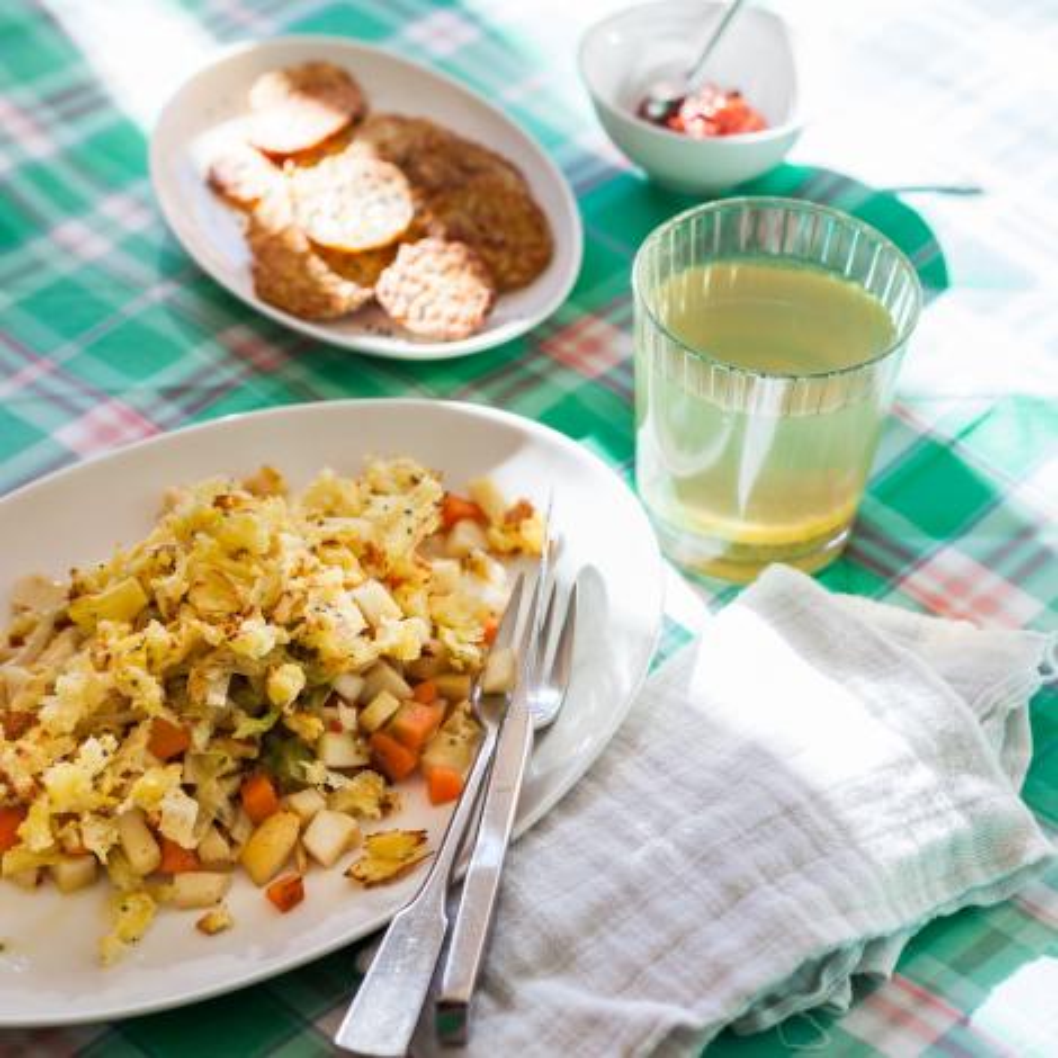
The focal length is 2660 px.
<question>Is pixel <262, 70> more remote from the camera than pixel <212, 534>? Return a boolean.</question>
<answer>True</answer>
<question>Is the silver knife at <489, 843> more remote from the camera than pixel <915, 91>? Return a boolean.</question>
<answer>False</answer>
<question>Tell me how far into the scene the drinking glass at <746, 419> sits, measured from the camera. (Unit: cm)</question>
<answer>79.4 centimetres</answer>
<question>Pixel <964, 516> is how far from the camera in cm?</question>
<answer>86.3 centimetres</answer>
